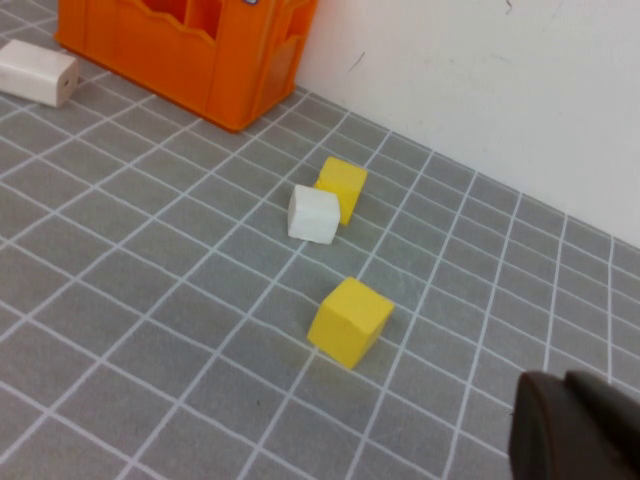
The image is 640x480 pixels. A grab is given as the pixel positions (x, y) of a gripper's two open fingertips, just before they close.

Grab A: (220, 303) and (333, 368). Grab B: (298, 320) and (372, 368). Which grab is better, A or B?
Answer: B

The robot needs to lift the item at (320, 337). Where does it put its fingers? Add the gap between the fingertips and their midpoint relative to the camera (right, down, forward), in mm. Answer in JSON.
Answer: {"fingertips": [[309, 306], [383, 358]], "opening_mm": 57, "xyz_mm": [17, 50, 386]}

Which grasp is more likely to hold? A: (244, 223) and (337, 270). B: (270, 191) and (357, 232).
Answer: B

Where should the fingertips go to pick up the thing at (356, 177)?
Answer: [[291, 193], [356, 229]]

